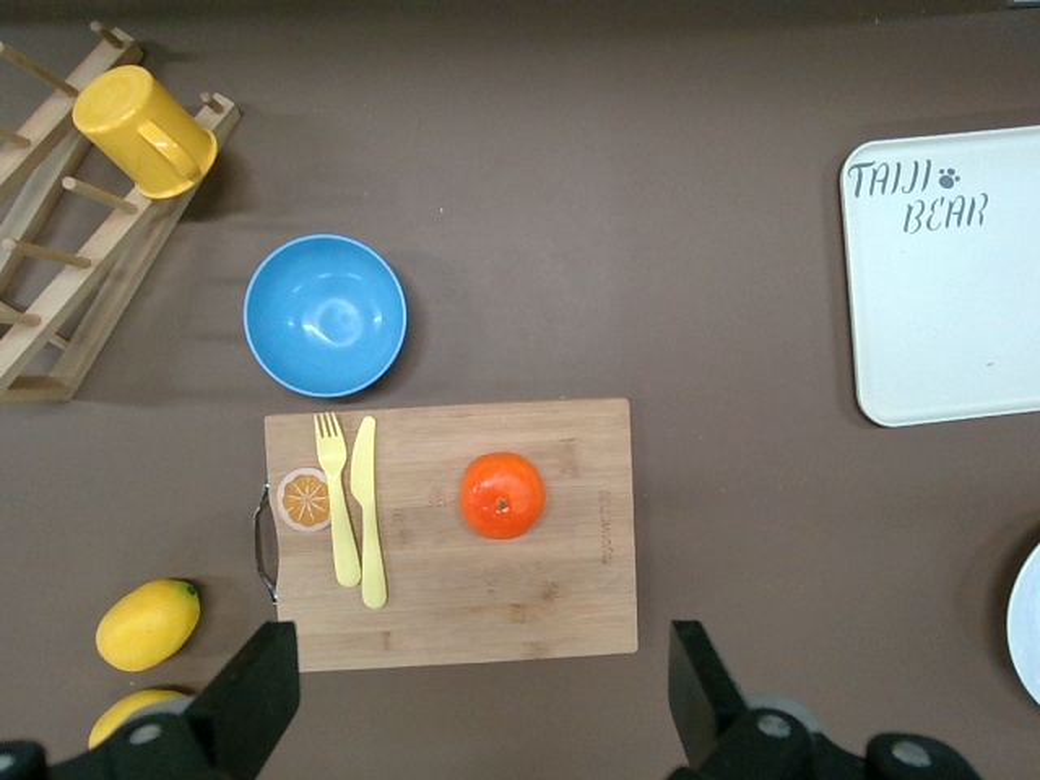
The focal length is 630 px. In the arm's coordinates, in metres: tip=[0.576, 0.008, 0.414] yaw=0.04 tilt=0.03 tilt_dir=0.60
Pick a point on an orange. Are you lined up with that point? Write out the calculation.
Orange: pixel (504, 488)
Where the gripper would land: (505, 432)
Gap right in the image ≈ -0.001 m
Gap up in the image ≈ -0.040 m
Image right, in the arm's axes = (cos(yaw), sin(yaw)) = (cos(0.04), sin(0.04)) = (0.999, 0.040)
Image up, in the arm's axes = (-sin(yaw), cos(yaw)) = (-0.040, 0.999)
Move = gap right × image right + gap up × image up = -0.001 × (0.999, 0.040) + (-0.040) × (-0.040, 0.999) = (0.001, -0.040) m
New position = tip + move = (0.576, 0.008) + (0.001, -0.040) = (0.577, -0.032) m
Length of the move = √(0.001² + (-0.040)²) = 0.040 m
Lined up (within 0.02 m)? 0.040 ≥ 0.02, so no
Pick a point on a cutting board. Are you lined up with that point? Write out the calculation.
Cutting board: pixel (543, 593)
Where the gripper would land: (505, 432)
Gap right in the image ≈ 0.032 m
Gap up in the image ≈ -0.148 m
Image right, in the arm's axes = (cos(yaw), sin(yaw)) = (cos(0.04), sin(0.04)) = (0.999, 0.040)
Image up, in the arm's axes = (-sin(yaw), cos(yaw)) = (-0.040, 0.999)
Move = gap right × image right + gap up × image up = 0.032 × (0.999, 0.040) + (-0.148) × (-0.040, 0.999) = (0.038, -0.147) m
New position = tip + move = (0.576, 0.008) + (0.038, -0.147) = (0.614, -0.139) m
Length of the move = √(0.038² + (-0.147)²) = 0.152 m
Lined up (within 0.02 m)? 0.152 ≥ 0.02, so no
